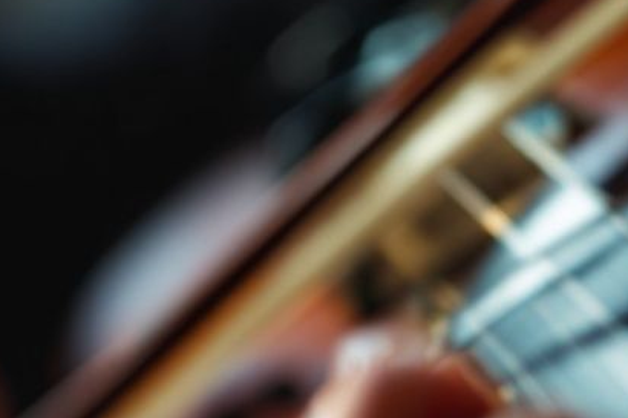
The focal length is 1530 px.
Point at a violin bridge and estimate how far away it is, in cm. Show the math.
Pixel: (461, 218)
Opposite edges: (366, 311), (570, 111)
Apparent size = √((570 − 366)² + (311 − 111)²) = 286 px
Real size ≈ 4.0 cm
Depth = focal length × real size ÷ apparent size = 1530 × 4.0 ÷ 286 = 21.4 cm
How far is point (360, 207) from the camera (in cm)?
21.0
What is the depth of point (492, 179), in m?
0.213
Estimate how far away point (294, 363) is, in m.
0.243
